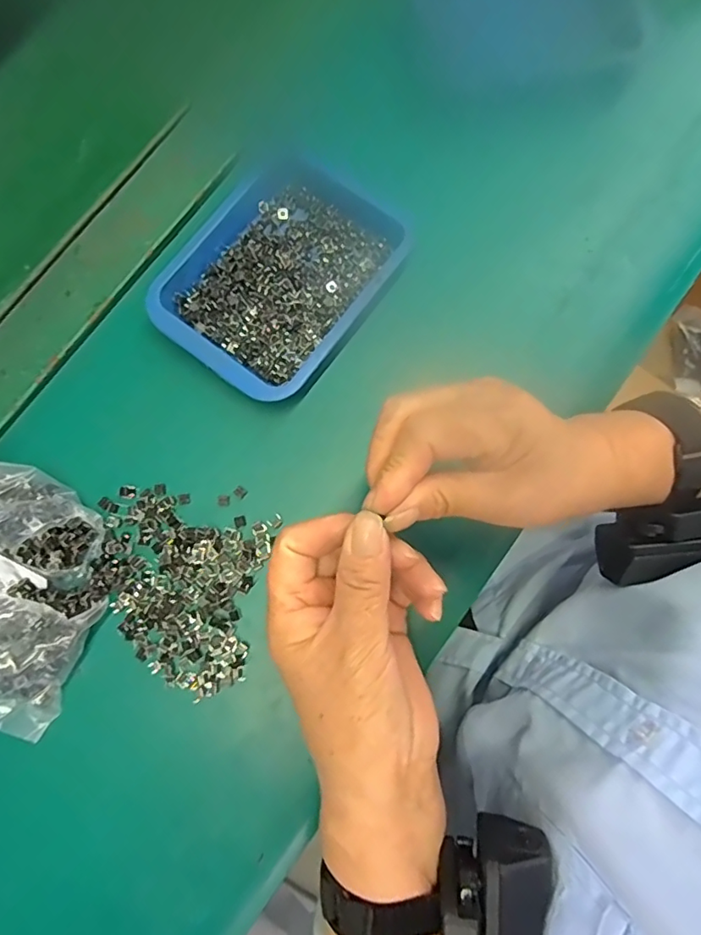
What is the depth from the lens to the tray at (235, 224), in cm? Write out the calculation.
Opposite edges: (343, 185), (206, 367)
Real span across the view ≈ 14.8 cm
Span in pixels = √((343 - 206)² + (367 - 185)²) = 228 px
Focal length ≈ 530 px
Depth = focal length · real span / span in pixels = 530 · 14.8 / 228 = 34.4 cm
